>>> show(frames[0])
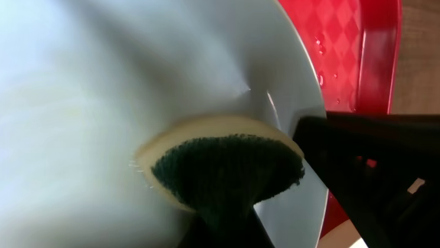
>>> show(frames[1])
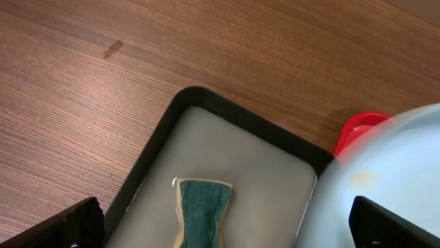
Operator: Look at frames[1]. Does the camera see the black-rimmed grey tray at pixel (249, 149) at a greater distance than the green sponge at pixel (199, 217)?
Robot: Yep
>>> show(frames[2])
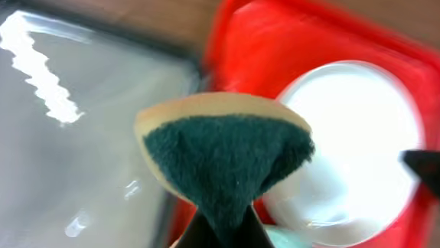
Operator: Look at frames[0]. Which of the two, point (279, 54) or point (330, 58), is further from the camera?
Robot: Point (330, 58)
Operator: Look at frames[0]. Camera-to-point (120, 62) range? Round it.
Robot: Approximately 8 cm
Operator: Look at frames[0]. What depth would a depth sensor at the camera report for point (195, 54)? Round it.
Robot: Approximately 9 cm
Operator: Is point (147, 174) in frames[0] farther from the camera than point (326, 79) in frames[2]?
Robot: Nope
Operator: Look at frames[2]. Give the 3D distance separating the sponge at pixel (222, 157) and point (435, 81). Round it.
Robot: Approximately 35 cm
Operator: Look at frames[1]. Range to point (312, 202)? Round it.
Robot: Approximately 27 cm
